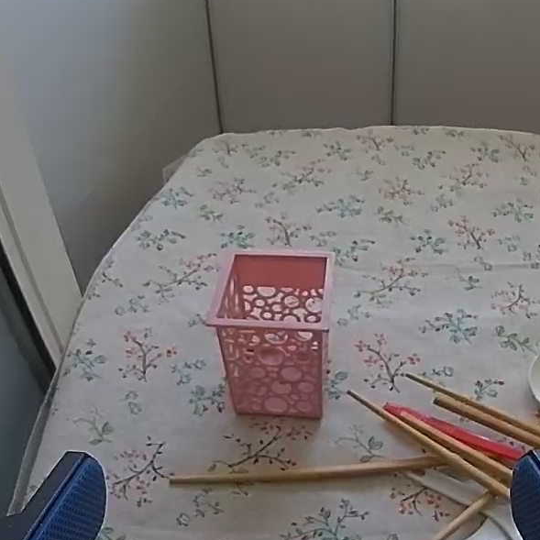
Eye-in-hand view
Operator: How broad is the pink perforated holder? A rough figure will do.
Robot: ~72 mm.
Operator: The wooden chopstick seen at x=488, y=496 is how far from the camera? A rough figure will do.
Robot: ~347 mm.
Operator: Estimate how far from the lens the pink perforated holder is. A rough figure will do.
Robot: ~377 mm.
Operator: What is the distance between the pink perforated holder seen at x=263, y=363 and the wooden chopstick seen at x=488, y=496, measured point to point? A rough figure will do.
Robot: ~176 mm.
